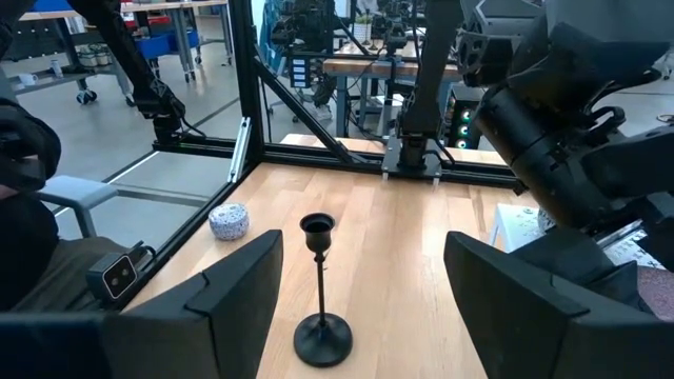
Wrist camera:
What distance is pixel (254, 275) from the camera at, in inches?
The depth is 3.1 in.
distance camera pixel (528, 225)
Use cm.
About 33.8 cm from the camera.
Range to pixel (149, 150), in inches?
I'd say 111.1 in.
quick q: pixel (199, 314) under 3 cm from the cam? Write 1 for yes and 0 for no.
0
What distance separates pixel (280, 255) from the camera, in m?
The camera is 0.104 m from pixel (280, 255).
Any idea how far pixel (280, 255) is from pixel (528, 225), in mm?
About 313 mm apart.
